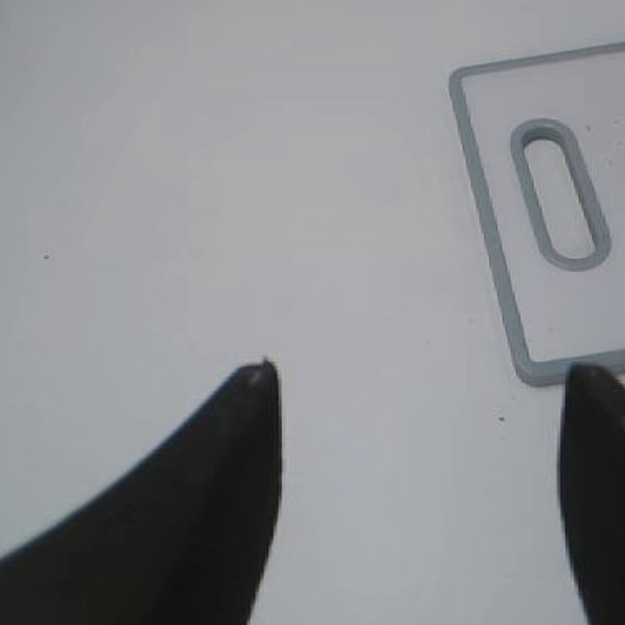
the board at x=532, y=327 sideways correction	right 6.3 cm
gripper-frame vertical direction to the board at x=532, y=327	down
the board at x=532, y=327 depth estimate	41.9 cm
